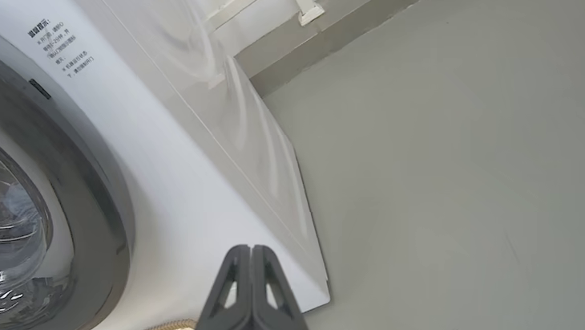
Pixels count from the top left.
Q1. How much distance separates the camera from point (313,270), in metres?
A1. 0.52 m

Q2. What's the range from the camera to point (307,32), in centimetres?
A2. 106 cm

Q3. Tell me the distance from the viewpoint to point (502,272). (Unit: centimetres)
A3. 47 cm

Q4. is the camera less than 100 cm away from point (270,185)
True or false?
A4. true

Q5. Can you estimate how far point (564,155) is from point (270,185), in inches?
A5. 15 in

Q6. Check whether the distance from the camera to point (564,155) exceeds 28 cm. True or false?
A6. true

